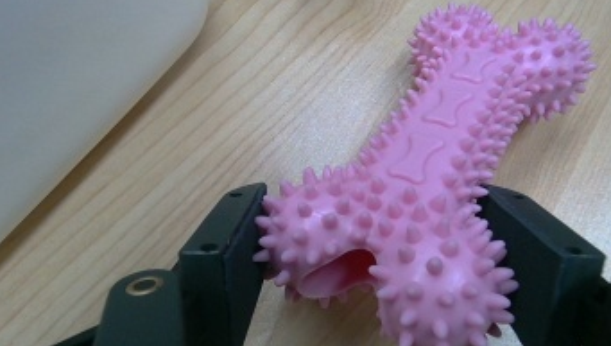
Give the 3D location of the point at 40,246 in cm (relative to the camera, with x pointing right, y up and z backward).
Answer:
(-8.7, -2.5, -13.4)

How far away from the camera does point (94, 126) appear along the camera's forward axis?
0.135m

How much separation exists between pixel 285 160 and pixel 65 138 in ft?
0.229

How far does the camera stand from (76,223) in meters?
0.136

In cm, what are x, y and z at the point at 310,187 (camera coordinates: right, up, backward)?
(0.1, -0.3, -8.2)

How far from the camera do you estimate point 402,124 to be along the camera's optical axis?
0.289 ft

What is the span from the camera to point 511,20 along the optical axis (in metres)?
0.162

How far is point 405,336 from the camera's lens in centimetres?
6.5

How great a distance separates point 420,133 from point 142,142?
10.7 centimetres

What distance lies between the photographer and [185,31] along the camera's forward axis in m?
0.151

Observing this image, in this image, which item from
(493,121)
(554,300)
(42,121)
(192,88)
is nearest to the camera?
(554,300)

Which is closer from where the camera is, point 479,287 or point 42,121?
point 479,287

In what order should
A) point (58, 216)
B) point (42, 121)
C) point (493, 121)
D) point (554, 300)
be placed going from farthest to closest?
point (58, 216)
point (42, 121)
point (493, 121)
point (554, 300)

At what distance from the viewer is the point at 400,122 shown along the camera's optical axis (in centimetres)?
8.8

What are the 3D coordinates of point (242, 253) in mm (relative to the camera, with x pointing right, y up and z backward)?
(-12, -16, -76)

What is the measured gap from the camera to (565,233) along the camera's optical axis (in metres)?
0.068

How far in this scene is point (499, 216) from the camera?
0.264 feet

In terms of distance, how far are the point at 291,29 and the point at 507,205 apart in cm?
12.3

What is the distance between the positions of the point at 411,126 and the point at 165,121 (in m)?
0.102

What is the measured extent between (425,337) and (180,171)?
106 mm

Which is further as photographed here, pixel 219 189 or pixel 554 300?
pixel 219 189

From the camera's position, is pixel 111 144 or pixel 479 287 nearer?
pixel 479 287
